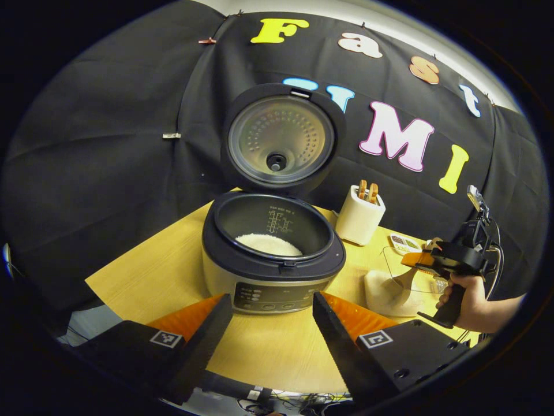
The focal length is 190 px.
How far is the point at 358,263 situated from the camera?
46.9 cm

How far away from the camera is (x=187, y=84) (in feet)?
2.141

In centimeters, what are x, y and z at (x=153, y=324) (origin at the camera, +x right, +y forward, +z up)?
(-7.7, 7.2, -8.3)

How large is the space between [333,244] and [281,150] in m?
0.219

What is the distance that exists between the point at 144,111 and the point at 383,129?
104.1 cm

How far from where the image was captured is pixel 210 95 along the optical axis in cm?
71.3

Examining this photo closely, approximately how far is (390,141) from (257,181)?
2.263 feet

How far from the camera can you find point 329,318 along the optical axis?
9.6 cm

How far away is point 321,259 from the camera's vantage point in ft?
0.782

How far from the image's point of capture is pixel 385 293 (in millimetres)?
327

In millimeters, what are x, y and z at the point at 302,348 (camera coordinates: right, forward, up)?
(43, 215, -260)

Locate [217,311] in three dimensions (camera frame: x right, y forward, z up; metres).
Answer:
(-0.042, 0.107, -0.084)

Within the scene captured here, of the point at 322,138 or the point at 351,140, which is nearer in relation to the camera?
the point at 322,138

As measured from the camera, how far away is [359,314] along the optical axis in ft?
0.314

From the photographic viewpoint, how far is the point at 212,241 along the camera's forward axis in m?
0.222

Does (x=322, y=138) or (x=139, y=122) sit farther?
(x=139, y=122)

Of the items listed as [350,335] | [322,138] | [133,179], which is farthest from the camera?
[133,179]

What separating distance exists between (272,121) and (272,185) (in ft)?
0.482

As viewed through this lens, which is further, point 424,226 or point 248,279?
point 424,226

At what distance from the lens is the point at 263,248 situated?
1.179 feet

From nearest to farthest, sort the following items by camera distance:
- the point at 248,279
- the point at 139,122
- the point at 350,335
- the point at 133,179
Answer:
the point at 350,335 → the point at 248,279 → the point at 139,122 → the point at 133,179

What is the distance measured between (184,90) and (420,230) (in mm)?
1518

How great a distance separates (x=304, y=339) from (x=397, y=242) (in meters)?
0.584
